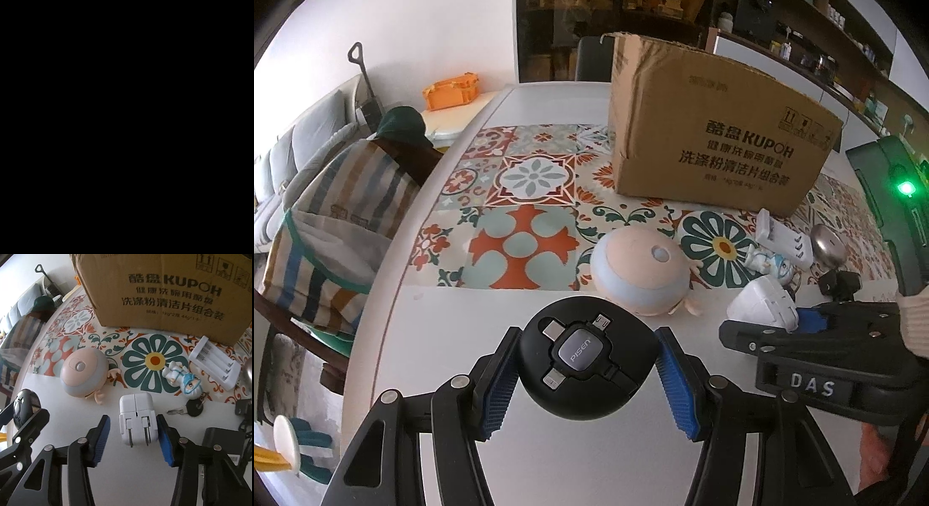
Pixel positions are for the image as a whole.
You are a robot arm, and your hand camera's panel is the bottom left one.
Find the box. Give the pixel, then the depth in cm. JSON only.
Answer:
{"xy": [171, 290], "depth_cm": 9.7}

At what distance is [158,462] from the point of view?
106 mm

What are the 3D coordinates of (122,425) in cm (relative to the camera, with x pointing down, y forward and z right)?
(3.5, 9.0, -0.3)

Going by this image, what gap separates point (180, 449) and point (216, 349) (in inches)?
5.81

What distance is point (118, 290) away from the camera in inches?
4.68

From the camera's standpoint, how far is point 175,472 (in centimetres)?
9.6

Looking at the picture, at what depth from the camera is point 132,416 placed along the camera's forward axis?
90 mm

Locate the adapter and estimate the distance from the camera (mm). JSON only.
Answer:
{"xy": [137, 418], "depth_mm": 89}

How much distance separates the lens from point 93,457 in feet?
0.209

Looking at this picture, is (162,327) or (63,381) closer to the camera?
(63,381)

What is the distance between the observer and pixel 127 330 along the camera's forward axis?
0.611 feet

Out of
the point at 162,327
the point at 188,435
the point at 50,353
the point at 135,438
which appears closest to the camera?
the point at 135,438

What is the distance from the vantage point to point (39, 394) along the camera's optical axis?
0.178 m

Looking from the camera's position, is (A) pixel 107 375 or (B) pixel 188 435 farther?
(A) pixel 107 375

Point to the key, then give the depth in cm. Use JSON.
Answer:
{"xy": [186, 411], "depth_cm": 12.0}

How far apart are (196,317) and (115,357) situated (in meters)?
0.125

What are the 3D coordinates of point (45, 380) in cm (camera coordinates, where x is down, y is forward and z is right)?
(-0.1, 18.6, -15.0)

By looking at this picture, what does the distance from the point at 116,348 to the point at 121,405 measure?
0.104 metres

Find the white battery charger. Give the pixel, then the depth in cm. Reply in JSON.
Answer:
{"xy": [215, 364], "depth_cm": 12.7}

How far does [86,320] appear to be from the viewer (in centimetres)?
22.6

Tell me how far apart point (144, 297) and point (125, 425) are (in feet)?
0.464

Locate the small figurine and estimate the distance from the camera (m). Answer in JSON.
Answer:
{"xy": [183, 380], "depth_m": 0.115}
